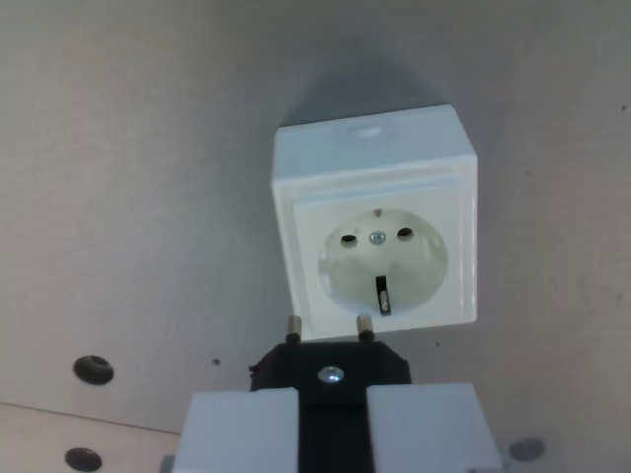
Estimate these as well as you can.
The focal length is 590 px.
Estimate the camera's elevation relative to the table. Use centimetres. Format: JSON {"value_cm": 21.0}
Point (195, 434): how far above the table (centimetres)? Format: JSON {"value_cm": 13.7}
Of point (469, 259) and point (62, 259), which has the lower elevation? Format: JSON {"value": "point (62, 259)"}
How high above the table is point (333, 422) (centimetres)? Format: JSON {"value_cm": 13.3}
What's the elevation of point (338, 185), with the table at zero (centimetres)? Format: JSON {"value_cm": 4.8}
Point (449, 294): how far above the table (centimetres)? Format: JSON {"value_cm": 4.8}
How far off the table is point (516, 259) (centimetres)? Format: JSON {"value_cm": 0.0}
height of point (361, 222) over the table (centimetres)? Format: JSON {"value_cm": 3.4}
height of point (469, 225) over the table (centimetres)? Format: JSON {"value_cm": 4.8}
